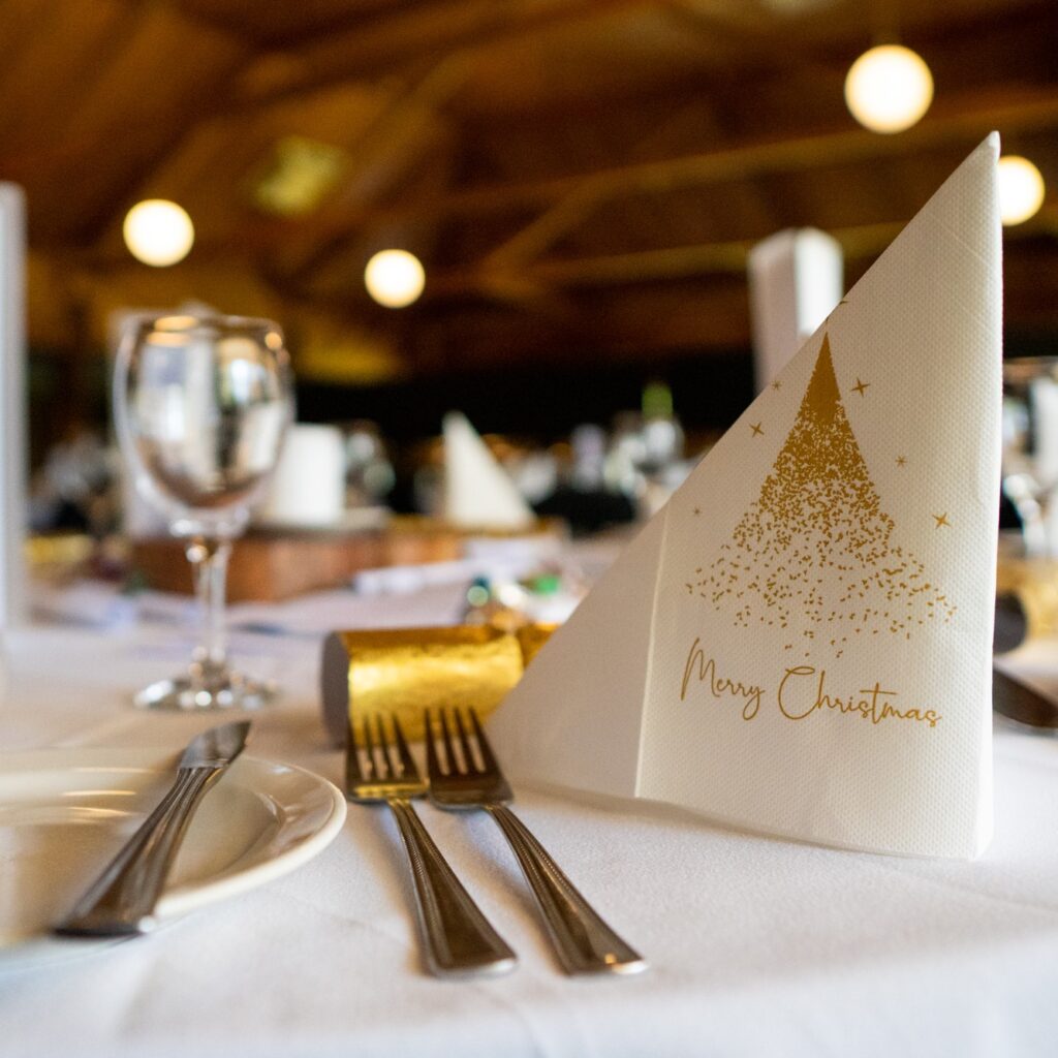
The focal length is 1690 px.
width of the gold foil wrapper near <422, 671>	4 centimetres.
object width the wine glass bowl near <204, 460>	6 centimetres.
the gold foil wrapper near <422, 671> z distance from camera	61 centimetres.
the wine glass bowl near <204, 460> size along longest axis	17 centimetres.
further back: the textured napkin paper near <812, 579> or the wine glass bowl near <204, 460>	The wine glass bowl.
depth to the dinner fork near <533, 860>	46 centimetres.
